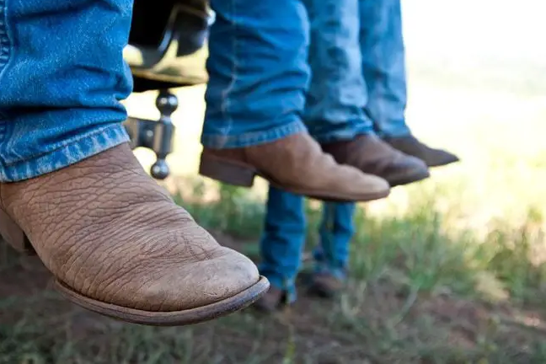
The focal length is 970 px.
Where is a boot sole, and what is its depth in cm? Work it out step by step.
Location: (136, 313)
Opposite edges: (2, 238), (248, 306)
Apparent size = √((248 − 2)² + (306 − 238)²) = 255 px
Actual size ≈ 22.6 cm
Distance = focal length × actual size / apparent size = 970 × 22.6 / 255 = 86.0 cm
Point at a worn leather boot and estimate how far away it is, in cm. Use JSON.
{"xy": [124, 243], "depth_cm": 89.2}
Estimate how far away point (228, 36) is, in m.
1.240
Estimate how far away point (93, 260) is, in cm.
88.5
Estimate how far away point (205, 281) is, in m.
0.856
